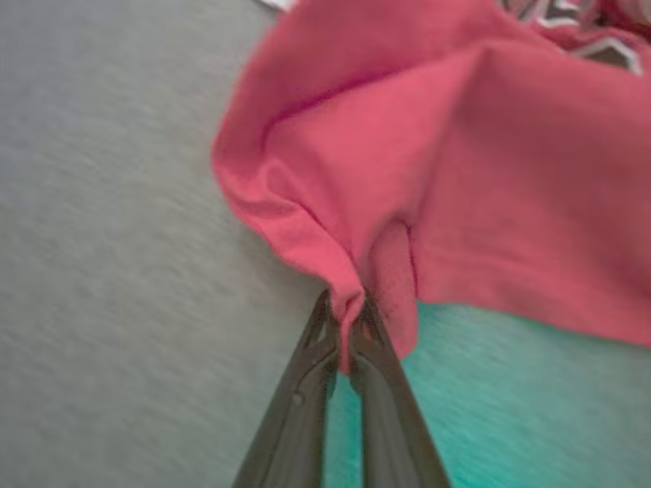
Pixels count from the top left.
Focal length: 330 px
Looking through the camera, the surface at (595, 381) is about 102 millimetres away.
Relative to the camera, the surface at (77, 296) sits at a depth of 101 millimetres.
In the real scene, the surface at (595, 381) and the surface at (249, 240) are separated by 124 millimetres, point to point.
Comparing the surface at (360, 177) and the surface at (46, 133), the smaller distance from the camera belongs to the surface at (360, 177).
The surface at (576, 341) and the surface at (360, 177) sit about 92 millimetres from each other.
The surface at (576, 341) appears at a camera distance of 107 millimetres.
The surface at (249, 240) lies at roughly 111 millimetres from the camera.
